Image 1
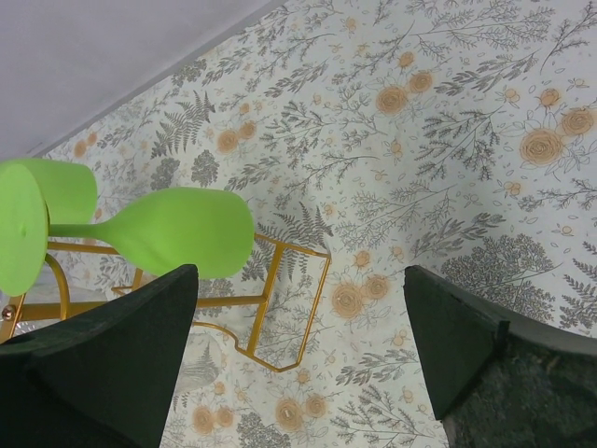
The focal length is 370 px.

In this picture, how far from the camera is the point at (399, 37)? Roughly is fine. 48 centimeters
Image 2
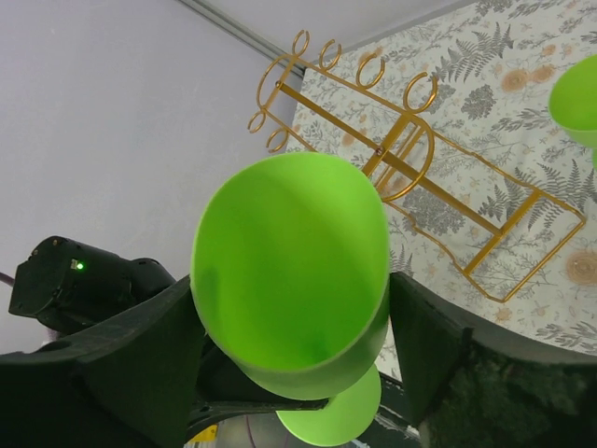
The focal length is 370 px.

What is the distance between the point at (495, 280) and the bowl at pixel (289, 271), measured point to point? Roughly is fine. 46 centimeters
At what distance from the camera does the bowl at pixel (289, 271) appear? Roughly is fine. 19 centimeters
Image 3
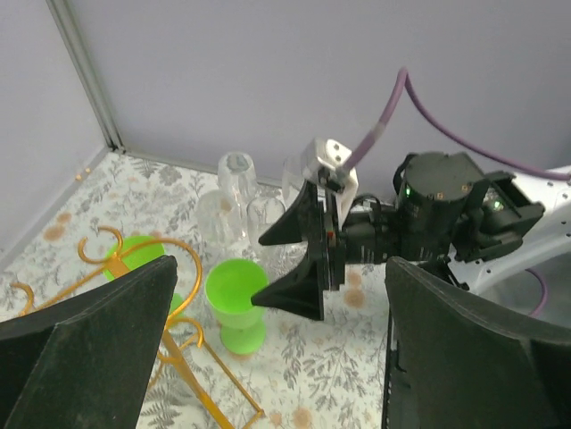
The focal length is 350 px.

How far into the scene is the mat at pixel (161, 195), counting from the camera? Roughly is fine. 77 centimeters
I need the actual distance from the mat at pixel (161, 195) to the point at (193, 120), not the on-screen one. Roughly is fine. 19 centimeters
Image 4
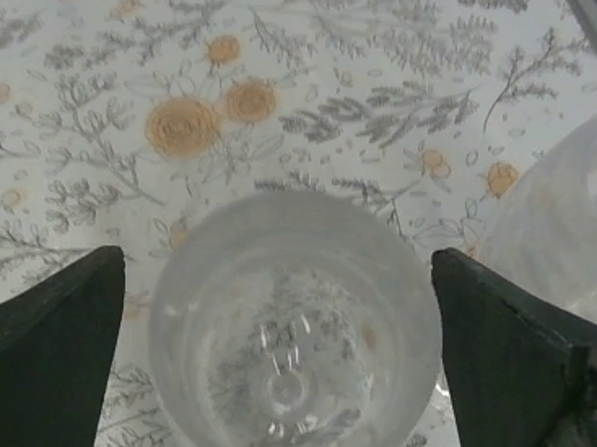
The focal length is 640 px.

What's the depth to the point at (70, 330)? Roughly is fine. 12 centimeters
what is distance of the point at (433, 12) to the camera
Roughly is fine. 38 centimeters
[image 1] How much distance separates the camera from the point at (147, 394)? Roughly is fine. 10 centimeters
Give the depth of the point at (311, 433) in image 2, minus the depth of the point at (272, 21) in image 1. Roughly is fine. -33 centimeters
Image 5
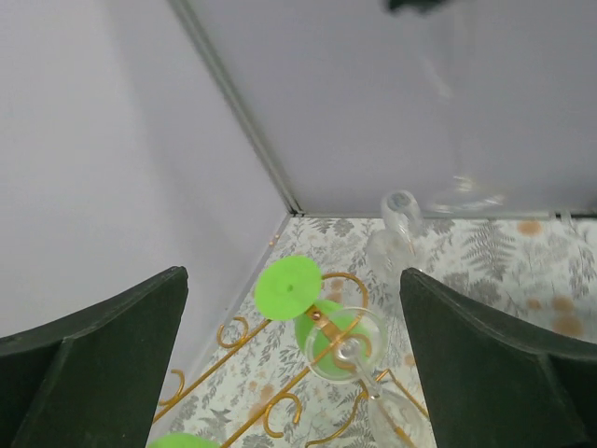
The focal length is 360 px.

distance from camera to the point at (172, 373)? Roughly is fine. 76 centimeters
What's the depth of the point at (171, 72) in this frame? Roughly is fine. 74 centimeters
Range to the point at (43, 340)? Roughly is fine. 7 centimeters
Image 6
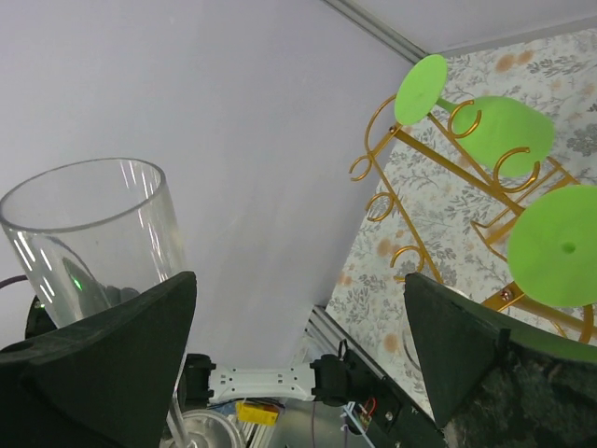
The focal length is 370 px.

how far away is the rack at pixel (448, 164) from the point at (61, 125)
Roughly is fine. 70 centimeters
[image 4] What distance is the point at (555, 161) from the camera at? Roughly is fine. 16 centimeters
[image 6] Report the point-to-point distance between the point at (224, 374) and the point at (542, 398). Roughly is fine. 68 centimeters
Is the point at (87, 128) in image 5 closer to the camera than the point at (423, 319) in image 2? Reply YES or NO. NO
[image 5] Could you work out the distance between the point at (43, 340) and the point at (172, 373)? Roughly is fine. 77 centimeters
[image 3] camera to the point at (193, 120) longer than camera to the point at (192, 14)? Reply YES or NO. YES
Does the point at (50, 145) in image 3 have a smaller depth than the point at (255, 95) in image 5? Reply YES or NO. YES
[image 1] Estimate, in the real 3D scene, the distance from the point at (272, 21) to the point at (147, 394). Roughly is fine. 61 centimeters
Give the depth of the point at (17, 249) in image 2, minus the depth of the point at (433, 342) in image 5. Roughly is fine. 61 centimeters
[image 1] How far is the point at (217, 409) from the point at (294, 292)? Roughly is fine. 21 centimeters
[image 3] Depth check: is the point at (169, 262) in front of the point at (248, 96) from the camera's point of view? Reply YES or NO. YES
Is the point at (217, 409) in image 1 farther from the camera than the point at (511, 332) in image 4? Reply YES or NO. YES
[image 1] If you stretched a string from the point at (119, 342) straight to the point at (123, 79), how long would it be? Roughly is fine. 74 centimeters
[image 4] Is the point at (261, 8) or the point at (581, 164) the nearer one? the point at (581, 164)
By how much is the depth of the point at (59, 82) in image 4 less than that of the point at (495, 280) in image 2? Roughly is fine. 18 centimeters
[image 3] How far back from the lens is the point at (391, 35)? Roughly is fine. 57 centimeters
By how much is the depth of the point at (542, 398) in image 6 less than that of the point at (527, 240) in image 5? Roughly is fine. 62 centimeters
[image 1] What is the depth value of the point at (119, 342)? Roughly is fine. 9 centimeters
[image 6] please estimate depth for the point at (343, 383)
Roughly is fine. 70 centimeters
